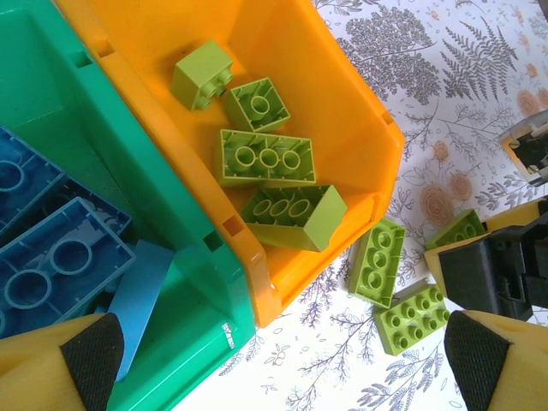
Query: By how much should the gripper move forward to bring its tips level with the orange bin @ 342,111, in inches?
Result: approx. 5.4 in
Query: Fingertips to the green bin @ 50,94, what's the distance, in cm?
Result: approx. 18.0 cm
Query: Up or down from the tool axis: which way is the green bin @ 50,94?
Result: up
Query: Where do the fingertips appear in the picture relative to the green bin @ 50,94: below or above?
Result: below
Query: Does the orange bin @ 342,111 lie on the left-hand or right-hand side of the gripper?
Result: right
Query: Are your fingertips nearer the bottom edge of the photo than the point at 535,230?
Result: yes
